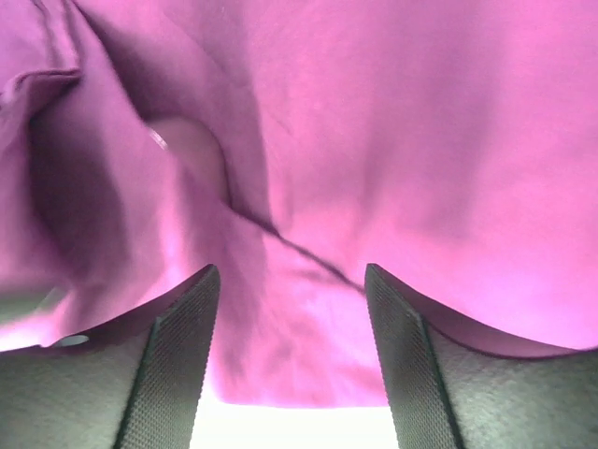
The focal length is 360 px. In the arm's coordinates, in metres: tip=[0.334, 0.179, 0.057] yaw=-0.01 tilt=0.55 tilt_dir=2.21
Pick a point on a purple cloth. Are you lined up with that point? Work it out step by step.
Purple cloth: at (414, 137)
Where the gripper would land: (319, 232)
Offset right in the image ≈ 0.039 m
Offset up in the image ≈ 0.050 m
Image right, in the arm's axes = (cos(yaw), sin(yaw)) = (cos(-0.01), sin(-0.01)) = (1.000, -0.010)
Image up, in the arm's axes = (-sin(yaw), cos(yaw)) = (0.010, 1.000)
Move = offset right × image right + offset up × image up = 0.039 × (1.000, -0.010) + 0.050 × (0.010, 1.000) = (0.040, 0.050) m
New position = tip + move = (0.334, 0.179) + (0.040, 0.050) = (0.374, 0.229) m
Length of the move = √(0.040² + 0.050²) = 0.064 m
Lined up (within 0.02 m)? 0.064 ≥ 0.02, so no
